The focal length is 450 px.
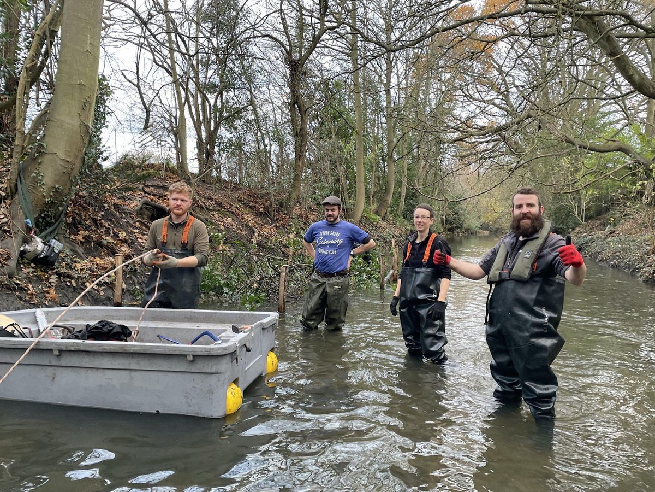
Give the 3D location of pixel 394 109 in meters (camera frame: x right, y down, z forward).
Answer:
(1.60, -3.26, 10.81)

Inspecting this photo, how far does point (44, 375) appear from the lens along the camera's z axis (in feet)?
12.5

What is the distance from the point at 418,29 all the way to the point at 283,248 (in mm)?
6297

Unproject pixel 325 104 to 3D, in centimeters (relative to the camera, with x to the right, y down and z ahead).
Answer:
(-10, -573, 1825)

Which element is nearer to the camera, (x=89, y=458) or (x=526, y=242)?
(x=89, y=458)

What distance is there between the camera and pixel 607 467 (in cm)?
334

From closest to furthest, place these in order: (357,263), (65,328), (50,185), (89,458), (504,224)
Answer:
(89,458), (65,328), (50,185), (357,263), (504,224)

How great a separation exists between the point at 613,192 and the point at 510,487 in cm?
2525

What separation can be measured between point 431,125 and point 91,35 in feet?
19.3

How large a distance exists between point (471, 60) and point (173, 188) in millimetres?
5879

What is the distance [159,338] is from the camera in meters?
4.71

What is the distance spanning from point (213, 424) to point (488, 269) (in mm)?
2840

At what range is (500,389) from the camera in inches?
175

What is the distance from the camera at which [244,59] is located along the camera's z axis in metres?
14.7

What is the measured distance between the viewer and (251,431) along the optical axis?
366 cm

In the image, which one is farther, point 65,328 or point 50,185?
point 50,185

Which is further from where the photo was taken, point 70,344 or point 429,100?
point 429,100

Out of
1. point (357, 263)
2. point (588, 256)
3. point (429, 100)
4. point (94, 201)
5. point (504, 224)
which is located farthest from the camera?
point (504, 224)

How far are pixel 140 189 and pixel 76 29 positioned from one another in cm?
538

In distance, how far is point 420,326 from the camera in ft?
18.2

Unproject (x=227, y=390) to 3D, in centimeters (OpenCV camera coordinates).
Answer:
(-83, 120, 376)

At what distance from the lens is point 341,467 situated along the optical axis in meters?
3.20

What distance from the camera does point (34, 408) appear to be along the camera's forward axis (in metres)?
3.88
